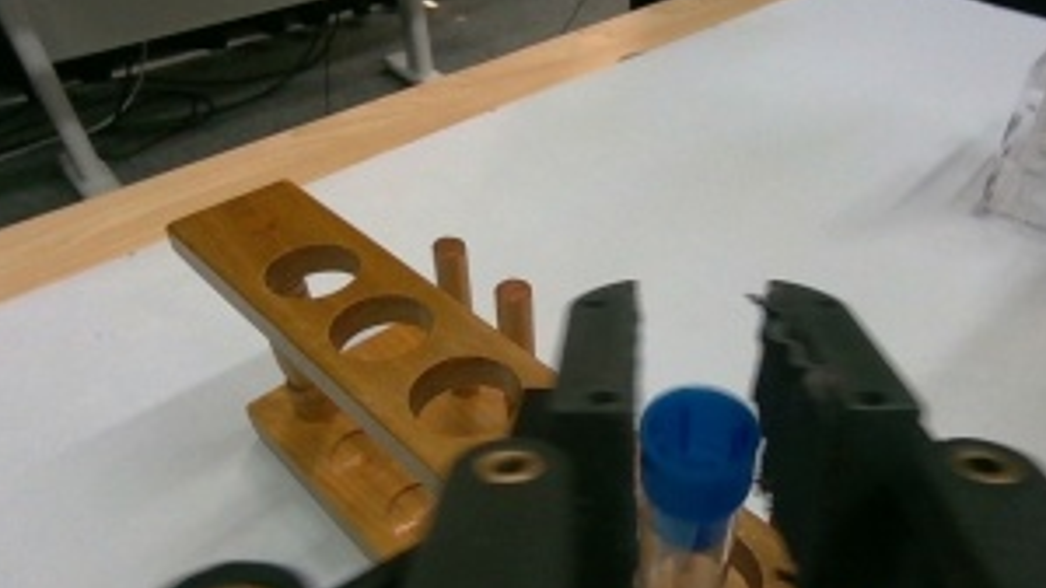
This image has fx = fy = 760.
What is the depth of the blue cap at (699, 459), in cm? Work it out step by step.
Real size ≈ 1.6 cm
Edges: (699, 390), (699, 519)
Apparent size = 519 − 390 = 129 px
Distance from the camera = focal length × real size / apparent size = 760 × 1.6 / 129 = 9.4 cm
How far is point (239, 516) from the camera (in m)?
0.232
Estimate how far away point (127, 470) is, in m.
0.243
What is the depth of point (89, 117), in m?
1.694
